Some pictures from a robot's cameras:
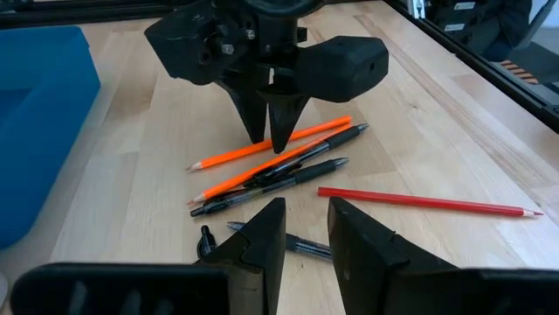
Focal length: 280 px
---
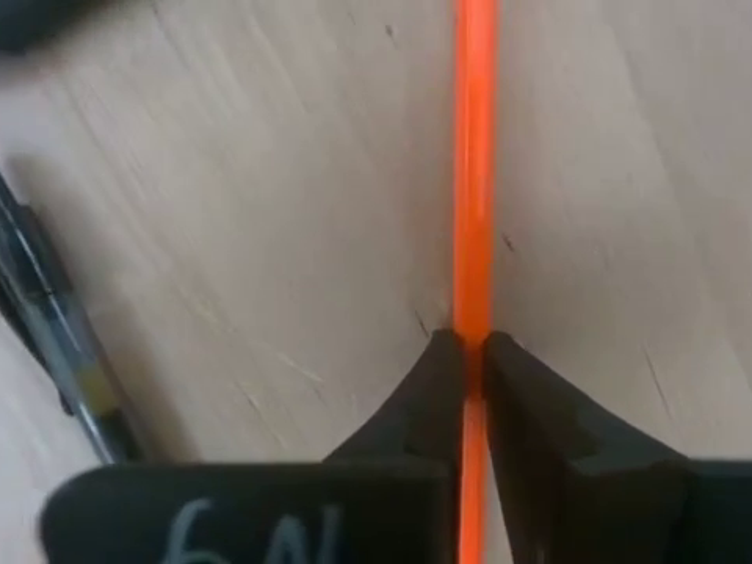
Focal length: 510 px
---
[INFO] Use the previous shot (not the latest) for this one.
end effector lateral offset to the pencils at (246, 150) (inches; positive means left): +1.7
